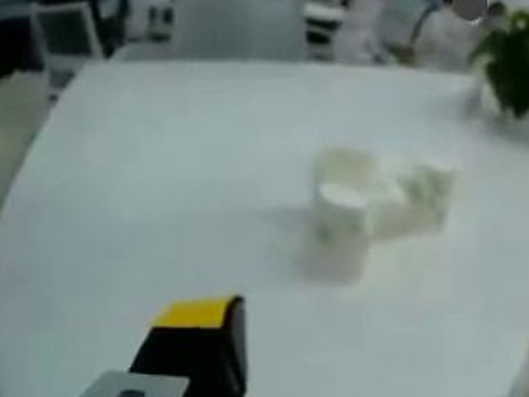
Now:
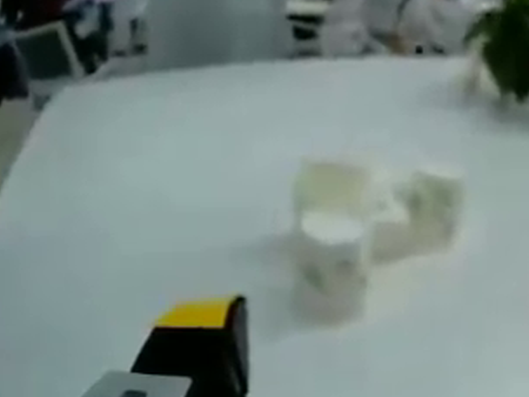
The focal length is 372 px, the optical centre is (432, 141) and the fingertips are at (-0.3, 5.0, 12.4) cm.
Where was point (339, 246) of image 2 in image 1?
[351, 210]
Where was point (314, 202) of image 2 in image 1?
[328, 177]
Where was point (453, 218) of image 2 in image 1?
[445, 207]
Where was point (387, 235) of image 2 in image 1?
[388, 214]
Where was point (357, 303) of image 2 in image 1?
[358, 269]
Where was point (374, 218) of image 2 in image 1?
[379, 197]
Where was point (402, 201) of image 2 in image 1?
[403, 186]
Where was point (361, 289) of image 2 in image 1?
[363, 258]
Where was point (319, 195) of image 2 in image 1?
[333, 171]
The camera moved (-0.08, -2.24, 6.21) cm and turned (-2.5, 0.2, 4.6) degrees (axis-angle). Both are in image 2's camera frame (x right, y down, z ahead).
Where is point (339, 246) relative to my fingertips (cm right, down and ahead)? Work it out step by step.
In image 1: (351, 210)
Lens distortion: small
With the camera's turn undone = (351, 210) rotated by (2.5, -0.2, -4.6) degrees = (355, 200)
Disparity in y = 200 - 246 = -46 px
Pixels from centre = 200 - 141 = 59 px
Depth = (focal length · move down - pixels from centre · move ahead) / disparity = (372 · (-2.24) - 59 · 6.21) / (-46) = (-833.28 - 366.39) / (-46) = -1199.67 / (-46) = 26.1 cm
Right of the camera ≈ -6.9 cm
Down from the camera ≈ 7.8 cm
Offset = (right, down, depth) - fingertips = (-6.9, 7.8, 26.1) - (-0.3, 5.0, 12.4) = (-6.6, 2.8, 13.7) cm
Between the fingers? no
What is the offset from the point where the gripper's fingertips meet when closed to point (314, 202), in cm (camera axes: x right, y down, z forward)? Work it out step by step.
In image 1: (328, 177)
Lens distortion: small
With the camera's turn undone = (328, 177) rotated by (2.5, -0.2, -4.6) degrees = (330, 169)
Disparity in y = 169 - 202 = -33 px
Pixels from centre = 169 - 141 = 28 px
Depth = (focal length · move down - pixels from centre · move ahead) / disparity = (372 · (-2.24) - 28 · 6.21) / (-33) = (-833.28 - 173.88) / (-33) = -1007.16 / (-33) = 30.5 cm
Right of the camera ≈ -10.3 cm
Down from the camera ≈ 5.3 cm
Offset = (right, down, depth) - fingertips = (-10.3, 5.3, 30.5) - (-0.3, 5.0, 12.4) = (-10.0, 0.3, 18.1) cm
Between the fingers? no
